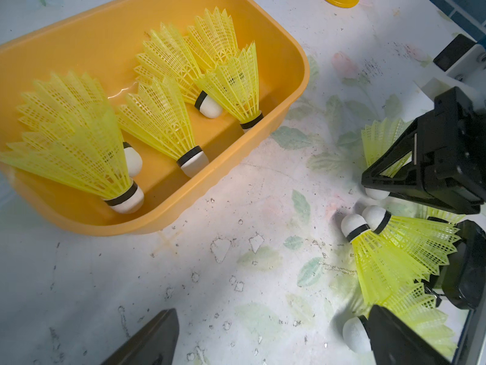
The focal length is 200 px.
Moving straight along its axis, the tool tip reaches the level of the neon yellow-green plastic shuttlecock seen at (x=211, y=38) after 19.2 cm.
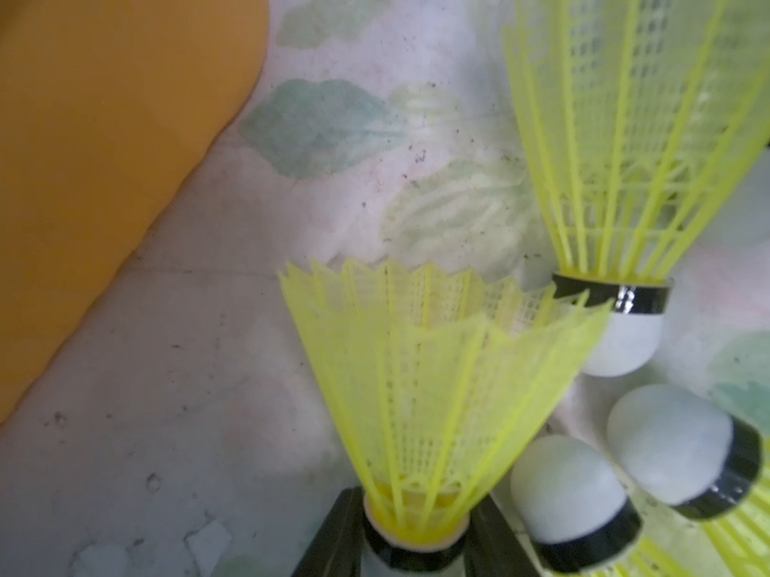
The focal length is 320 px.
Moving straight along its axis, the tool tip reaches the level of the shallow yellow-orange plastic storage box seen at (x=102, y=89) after 1.1 cm.
